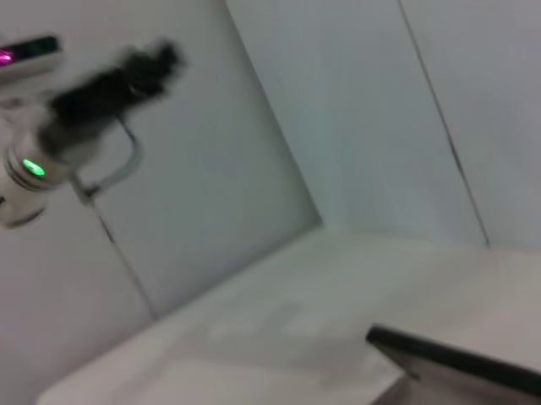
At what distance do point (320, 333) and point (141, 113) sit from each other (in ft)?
1.67

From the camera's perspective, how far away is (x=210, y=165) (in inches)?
36.78

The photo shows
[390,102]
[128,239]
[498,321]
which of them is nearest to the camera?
[498,321]

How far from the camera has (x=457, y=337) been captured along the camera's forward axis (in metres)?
0.47

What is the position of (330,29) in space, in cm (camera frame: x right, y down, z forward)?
(7.4, -23.7, 69.5)

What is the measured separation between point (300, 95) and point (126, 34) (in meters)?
0.32

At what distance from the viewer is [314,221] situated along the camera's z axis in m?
1.04

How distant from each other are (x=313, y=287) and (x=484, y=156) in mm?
271

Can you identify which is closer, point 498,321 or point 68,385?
point 498,321

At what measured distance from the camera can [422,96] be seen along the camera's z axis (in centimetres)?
60.9

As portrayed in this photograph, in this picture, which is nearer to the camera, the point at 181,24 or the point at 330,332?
the point at 330,332

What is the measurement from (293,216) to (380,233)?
260mm

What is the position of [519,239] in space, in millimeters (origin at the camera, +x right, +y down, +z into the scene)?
(274, 39, 583)

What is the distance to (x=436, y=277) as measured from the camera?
0.59 m

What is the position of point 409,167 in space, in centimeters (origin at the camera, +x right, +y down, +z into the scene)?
(17.7, -4.9, 68.0)

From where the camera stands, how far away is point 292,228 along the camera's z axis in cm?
101.2

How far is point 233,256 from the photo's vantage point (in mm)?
965

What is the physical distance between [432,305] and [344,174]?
31.9 centimetres

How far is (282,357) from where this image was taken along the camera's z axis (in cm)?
55.9

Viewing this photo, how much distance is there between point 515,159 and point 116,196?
0.61m

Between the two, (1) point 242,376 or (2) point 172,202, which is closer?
(1) point 242,376

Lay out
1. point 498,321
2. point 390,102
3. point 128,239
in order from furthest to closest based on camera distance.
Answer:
point 128,239
point 390,102
point 498,321

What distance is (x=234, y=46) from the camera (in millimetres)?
948
